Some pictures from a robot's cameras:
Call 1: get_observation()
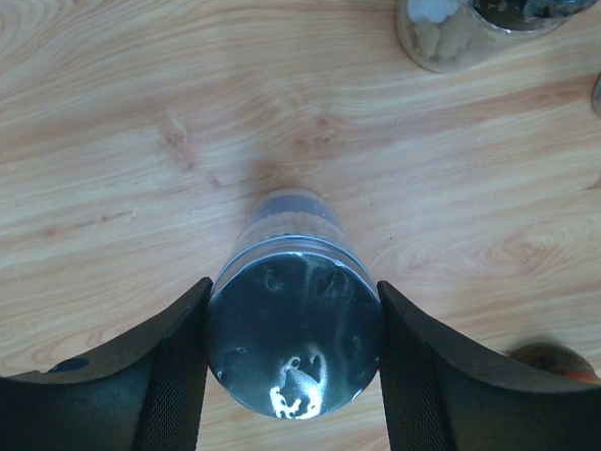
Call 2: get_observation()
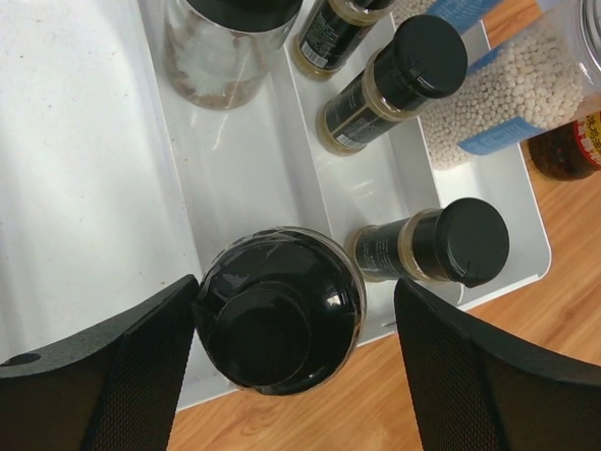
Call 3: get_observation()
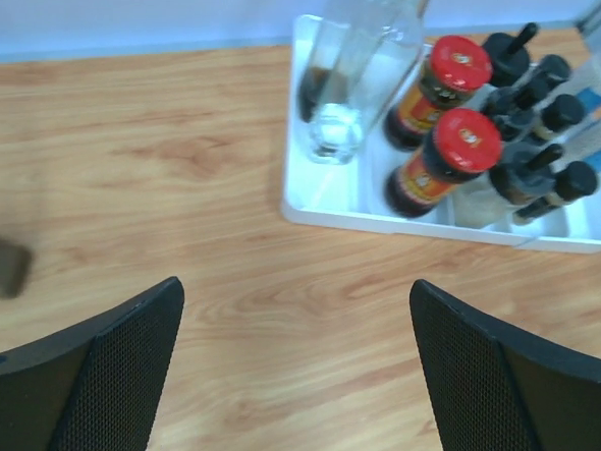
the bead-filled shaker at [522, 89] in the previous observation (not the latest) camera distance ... 21.5 centimeters
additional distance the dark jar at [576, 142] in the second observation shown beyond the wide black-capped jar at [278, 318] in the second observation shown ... 20.8 centimeters
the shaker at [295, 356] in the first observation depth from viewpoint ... 11.8 centimeters
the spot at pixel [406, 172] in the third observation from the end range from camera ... 26.0 centimeters
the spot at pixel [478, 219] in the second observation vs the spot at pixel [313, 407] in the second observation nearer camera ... The spot at pixel [478, 219] in the second observation
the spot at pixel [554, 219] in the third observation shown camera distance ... 53.0 centimeters
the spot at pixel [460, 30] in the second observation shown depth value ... 26.6 centimeters
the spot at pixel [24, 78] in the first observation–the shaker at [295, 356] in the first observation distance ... 24.0 centimeters
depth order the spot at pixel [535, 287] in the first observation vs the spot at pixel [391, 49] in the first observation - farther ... The spot at pixel [535, 287] in the first observation
